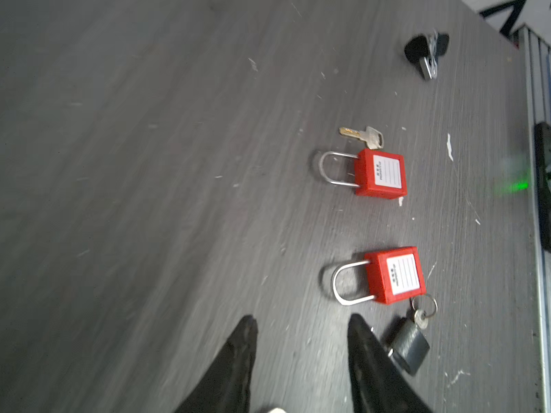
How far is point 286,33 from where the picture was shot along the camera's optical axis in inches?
9.22

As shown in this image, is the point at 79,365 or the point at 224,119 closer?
the point at 79,365

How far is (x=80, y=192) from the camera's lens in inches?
6.47

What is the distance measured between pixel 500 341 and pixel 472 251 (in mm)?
91

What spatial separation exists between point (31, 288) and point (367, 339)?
0.603ft

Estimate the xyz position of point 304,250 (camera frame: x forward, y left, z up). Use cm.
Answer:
(19.3, -2.6, -3.4)

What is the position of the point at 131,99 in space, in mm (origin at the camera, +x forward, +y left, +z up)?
(183, 107, 75)

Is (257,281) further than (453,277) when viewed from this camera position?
No

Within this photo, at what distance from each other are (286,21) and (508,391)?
42.6 cm

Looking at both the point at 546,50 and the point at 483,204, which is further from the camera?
the point at 546,50

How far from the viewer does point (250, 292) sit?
0.176 meters

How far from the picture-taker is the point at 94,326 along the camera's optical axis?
152 mm

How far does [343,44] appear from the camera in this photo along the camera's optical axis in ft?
0.828

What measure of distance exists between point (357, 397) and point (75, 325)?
0.160m

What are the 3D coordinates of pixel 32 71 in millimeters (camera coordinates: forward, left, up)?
(172, 163, 85)

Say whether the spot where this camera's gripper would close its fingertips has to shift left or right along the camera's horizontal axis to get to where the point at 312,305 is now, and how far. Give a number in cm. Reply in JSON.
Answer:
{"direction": "right", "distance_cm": 2.1}

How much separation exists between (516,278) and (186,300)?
361 mm

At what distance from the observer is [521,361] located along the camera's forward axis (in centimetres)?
22.9

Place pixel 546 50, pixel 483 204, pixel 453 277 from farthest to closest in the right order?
pixel 546 50
pixel 483 204
pixel 453 277

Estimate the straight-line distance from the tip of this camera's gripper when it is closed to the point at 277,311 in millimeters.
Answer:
87

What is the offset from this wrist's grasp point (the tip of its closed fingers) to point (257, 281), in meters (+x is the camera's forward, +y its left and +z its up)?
(0.083, 0.022, -0.005)

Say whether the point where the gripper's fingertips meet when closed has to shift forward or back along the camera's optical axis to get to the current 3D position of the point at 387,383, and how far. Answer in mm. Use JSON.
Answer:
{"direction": "back", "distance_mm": 35}

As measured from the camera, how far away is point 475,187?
26.3 cm

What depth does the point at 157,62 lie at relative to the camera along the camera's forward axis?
0.195m

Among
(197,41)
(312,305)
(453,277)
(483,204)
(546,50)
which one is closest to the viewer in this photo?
(312,305)

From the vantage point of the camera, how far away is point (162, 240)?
6.68 inches

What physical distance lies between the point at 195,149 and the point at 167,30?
104mm
